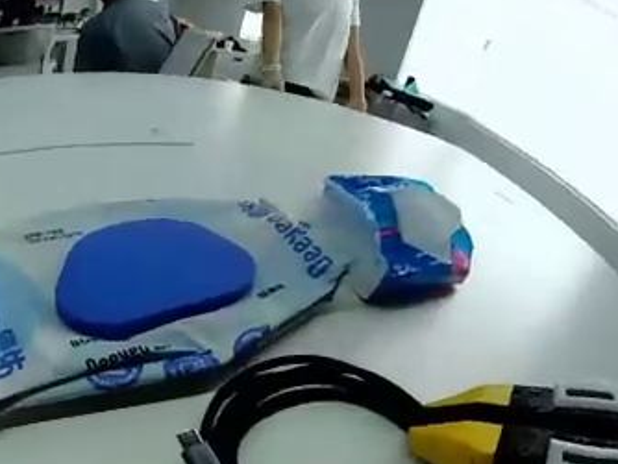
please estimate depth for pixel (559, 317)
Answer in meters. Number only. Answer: 0.416
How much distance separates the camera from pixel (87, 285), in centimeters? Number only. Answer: 16.4
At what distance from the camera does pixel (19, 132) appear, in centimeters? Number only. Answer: 35.9
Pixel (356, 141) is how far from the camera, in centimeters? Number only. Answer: 75.5
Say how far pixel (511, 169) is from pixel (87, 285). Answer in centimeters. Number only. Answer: 247.3
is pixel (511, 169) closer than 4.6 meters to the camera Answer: yep
